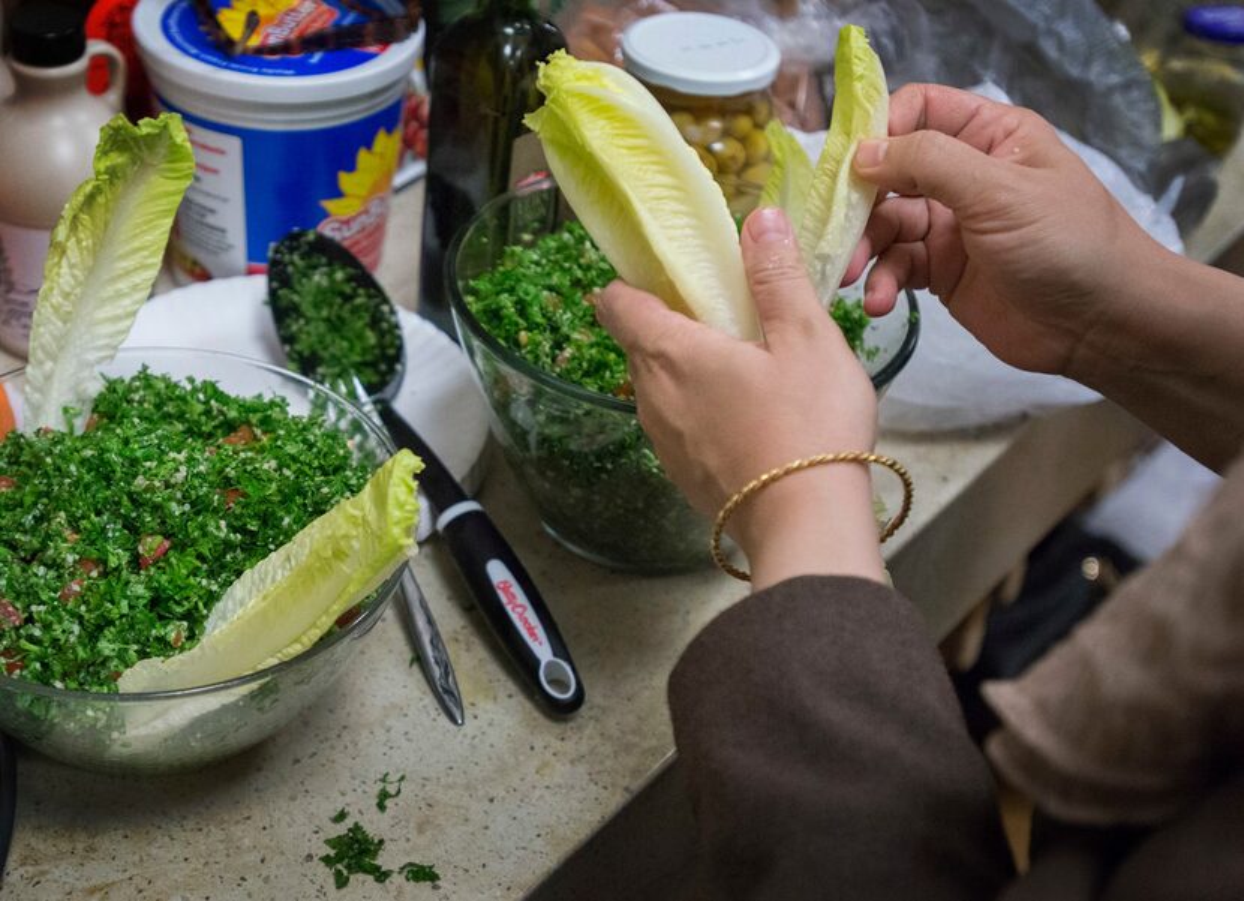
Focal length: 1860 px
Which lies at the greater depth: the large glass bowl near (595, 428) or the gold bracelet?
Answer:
The large glass bowl.
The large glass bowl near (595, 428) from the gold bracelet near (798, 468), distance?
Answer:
15.4 centimetres.
